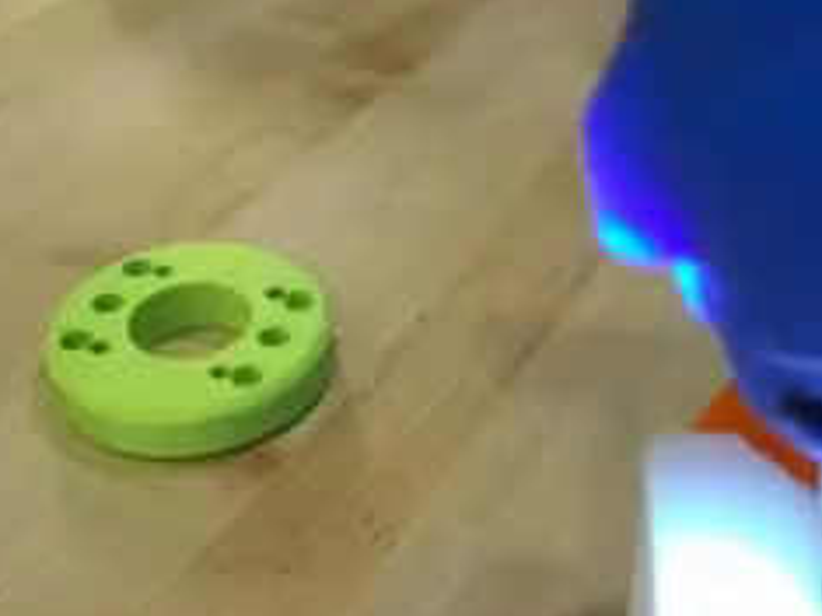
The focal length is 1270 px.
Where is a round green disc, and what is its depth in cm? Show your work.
Pixel: (190, 344)
Endpoints: (47, 350), (330, 350)
Size in the image = 330 - 47 = 283 px
Physical size ~ 8.6 cm
Distance from the camera = focal length * physical size / size in the image = 1270 * 8.6 / 283 = 38.6 cm
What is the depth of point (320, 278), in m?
0.46
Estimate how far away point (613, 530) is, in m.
0.37
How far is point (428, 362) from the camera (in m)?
0.43
